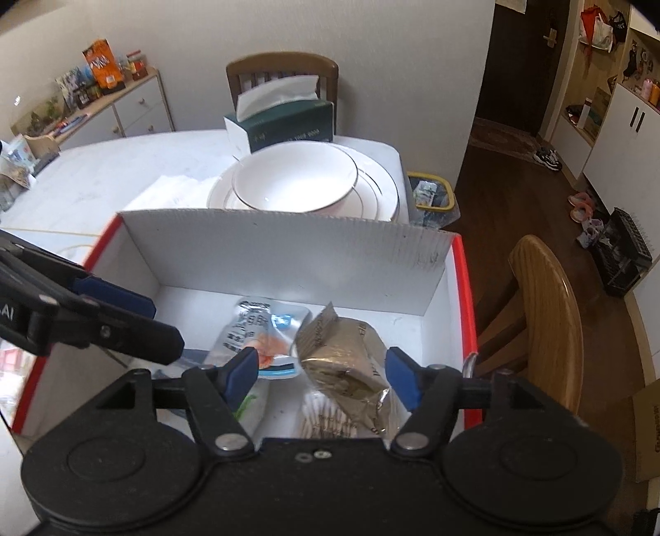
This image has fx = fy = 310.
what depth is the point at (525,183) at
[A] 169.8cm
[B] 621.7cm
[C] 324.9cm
[A] 169.8cm
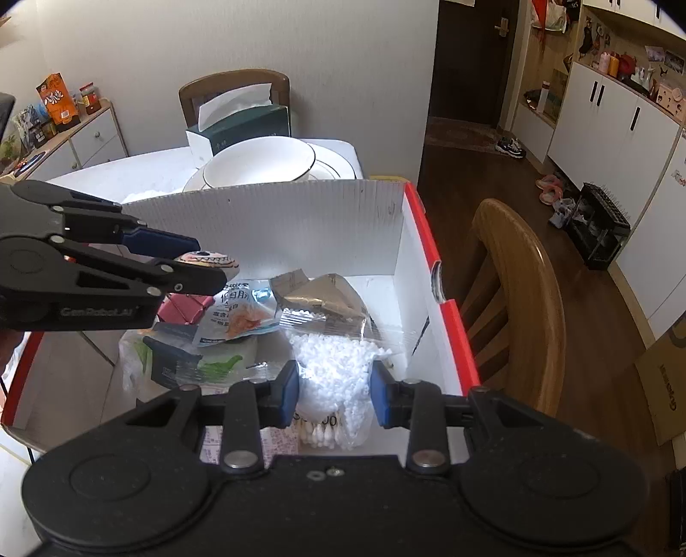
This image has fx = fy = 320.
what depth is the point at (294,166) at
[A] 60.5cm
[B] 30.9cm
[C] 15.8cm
[B] 30.9cm
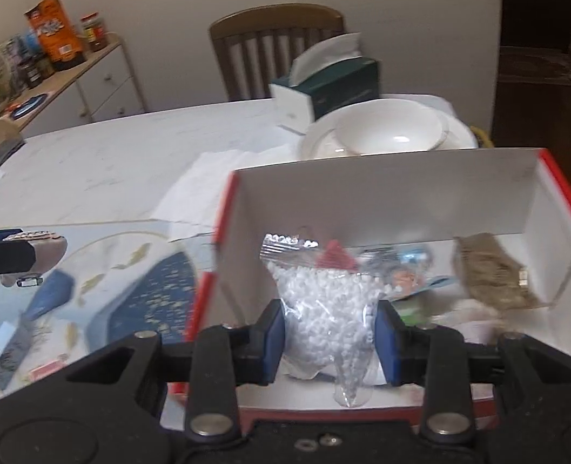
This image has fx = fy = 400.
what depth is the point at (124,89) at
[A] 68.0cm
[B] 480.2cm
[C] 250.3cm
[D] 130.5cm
[D] 130.5cm
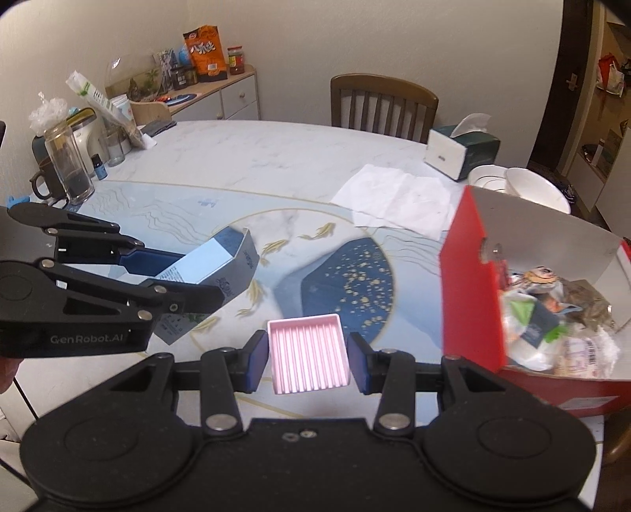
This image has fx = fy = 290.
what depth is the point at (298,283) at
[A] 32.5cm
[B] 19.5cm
[A] 32.5cm
